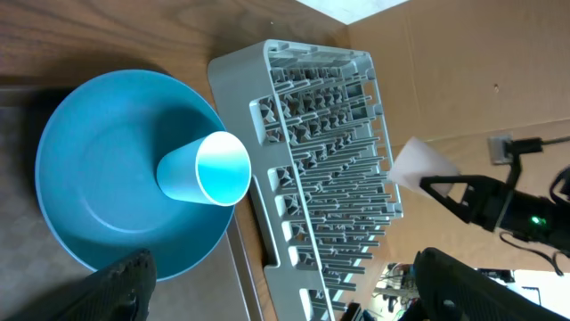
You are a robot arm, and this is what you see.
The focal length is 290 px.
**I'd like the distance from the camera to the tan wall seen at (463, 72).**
78.6 cm.

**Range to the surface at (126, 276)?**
7.8 cm from the camera.

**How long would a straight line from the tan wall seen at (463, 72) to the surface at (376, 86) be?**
Straight line: 26.0 cm.

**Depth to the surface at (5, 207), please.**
About 22.1 cm from the camera.

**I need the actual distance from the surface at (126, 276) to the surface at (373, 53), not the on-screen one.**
94.9 cm

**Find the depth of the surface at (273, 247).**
Roughly 43.5 cm.

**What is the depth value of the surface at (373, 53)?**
I'd estimate 89.6 cm.

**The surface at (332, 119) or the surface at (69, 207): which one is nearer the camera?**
The nearer one is the surface at (69, 207).

